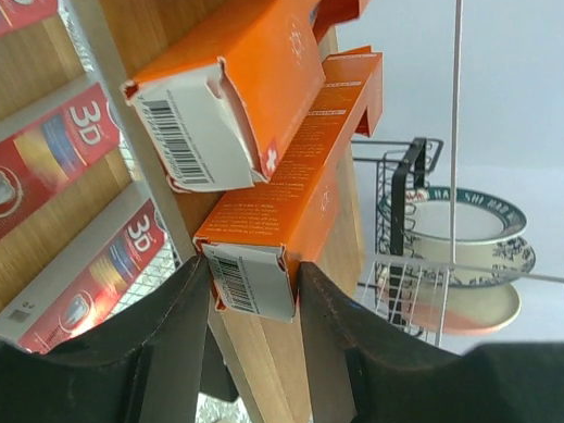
range to the point at (313, 358) = 4 inches
proximity winner the point at (282, 420) vs the point at (238, 145) = the point at (238, 145)
distance camera to the point at (52, 184) = 12 inches
lens-to-point at (234, 218) distance = 6 inches
the point at (424, 284)/the point at (278, 325) closer to camera = the point at (278, 325)
real distance the point at (52, 184) to the point at (238, 145) = 10 inches
